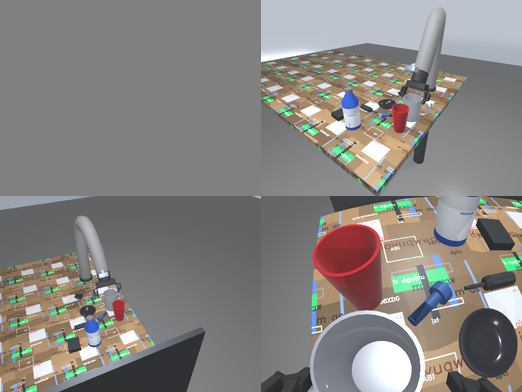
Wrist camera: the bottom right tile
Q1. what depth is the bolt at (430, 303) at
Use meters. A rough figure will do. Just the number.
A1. 0.21

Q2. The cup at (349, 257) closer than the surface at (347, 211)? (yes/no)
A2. yes

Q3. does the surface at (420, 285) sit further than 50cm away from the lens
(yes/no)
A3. no

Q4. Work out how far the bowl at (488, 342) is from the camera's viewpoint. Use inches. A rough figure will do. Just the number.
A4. 8

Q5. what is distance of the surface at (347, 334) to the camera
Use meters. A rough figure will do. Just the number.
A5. 0.14

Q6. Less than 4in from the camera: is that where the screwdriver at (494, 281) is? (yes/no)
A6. no

